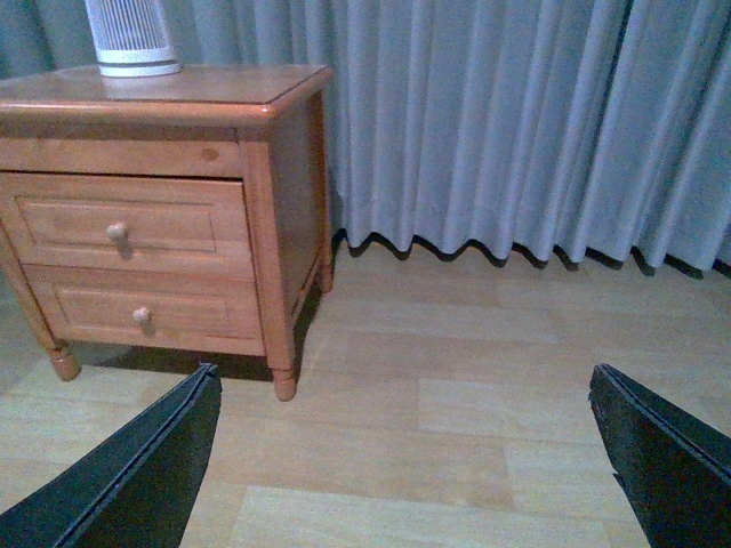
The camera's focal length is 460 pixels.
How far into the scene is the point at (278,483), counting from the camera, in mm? Approximately 663 millimeters.
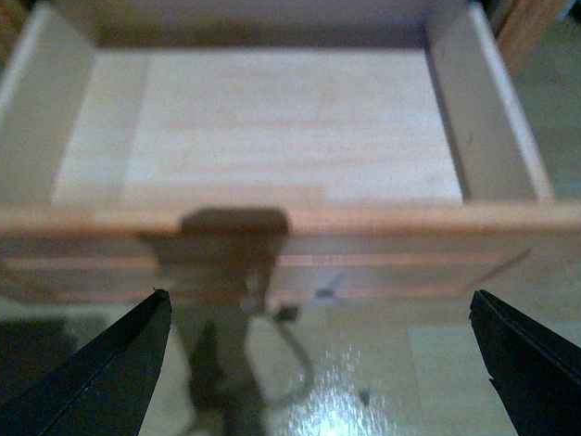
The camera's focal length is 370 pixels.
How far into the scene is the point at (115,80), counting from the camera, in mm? Approximately 380 millimeters.
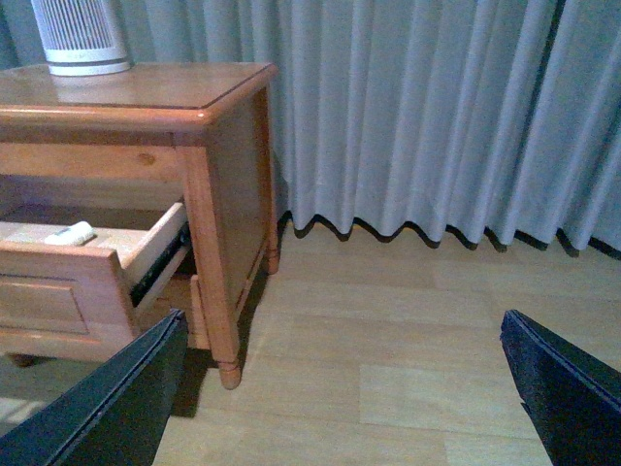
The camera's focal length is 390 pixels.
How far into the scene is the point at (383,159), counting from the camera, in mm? Approximately 1012 millimeters.
